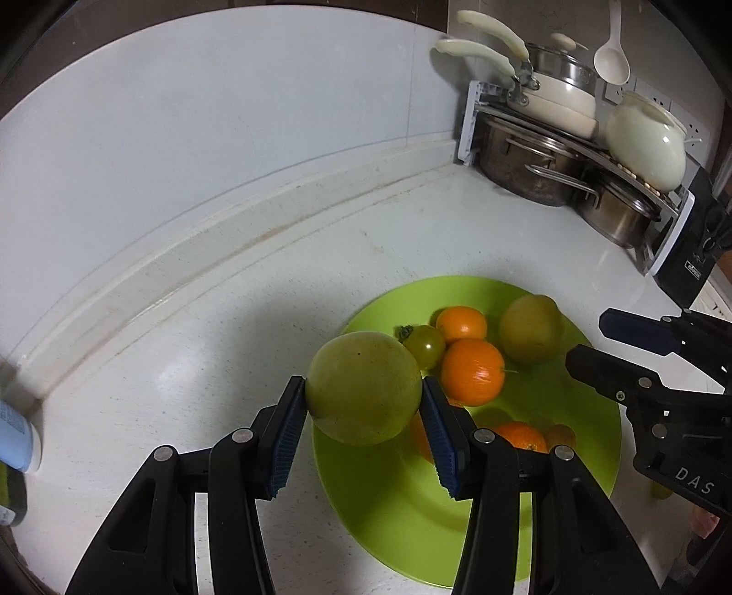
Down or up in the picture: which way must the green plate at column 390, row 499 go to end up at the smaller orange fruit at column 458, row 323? up
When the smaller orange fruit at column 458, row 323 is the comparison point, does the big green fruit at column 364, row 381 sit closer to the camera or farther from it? closer
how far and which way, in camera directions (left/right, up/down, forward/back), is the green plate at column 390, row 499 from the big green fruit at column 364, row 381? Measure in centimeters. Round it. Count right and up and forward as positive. (1, -7, 3)
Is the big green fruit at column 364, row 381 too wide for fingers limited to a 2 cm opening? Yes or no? Yes.
